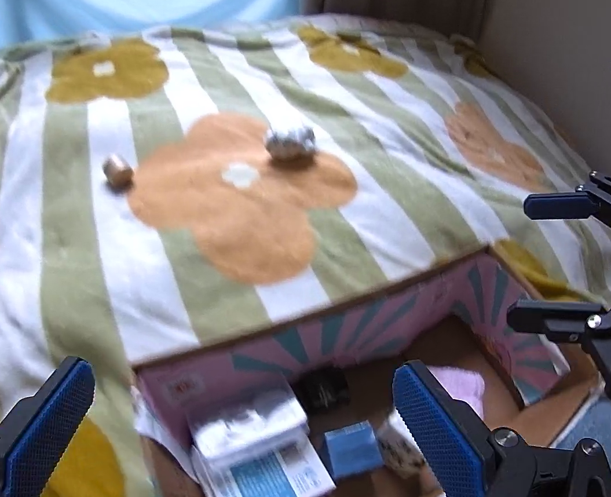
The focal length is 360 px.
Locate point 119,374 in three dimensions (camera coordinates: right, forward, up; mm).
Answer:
(-154, 259, -106)

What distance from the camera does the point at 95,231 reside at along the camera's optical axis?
0.35m

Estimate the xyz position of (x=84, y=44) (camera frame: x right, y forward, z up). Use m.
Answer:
(-0.482, 0.618, 0.495)

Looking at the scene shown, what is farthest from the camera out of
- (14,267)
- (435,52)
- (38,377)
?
(435,52)

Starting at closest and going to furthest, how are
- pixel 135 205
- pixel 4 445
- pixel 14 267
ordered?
pixel 4 445 → pixel 14 267 → pixel 135 205

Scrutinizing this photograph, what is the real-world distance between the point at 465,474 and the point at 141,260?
0.34 m

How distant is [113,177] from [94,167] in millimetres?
51

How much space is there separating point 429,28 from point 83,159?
1192mm

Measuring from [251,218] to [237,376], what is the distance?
0.21 m

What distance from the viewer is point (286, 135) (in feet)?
1.50

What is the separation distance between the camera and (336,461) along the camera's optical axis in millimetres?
230

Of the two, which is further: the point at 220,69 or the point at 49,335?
the point at 220,69

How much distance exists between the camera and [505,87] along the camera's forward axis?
847 mm

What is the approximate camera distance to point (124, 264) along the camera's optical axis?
0.33m

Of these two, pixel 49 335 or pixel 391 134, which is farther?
pixel 391 134

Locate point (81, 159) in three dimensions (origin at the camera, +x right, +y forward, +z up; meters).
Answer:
(-0.304, 0.417, 0.132)

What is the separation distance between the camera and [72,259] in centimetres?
32.5

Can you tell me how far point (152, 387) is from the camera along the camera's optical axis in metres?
0.20

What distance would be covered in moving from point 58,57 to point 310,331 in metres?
0.82

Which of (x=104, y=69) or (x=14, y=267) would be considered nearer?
(x=14, y=267)

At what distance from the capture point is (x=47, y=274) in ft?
1.00

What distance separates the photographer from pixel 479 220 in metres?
0.45

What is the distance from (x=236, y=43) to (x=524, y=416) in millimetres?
864
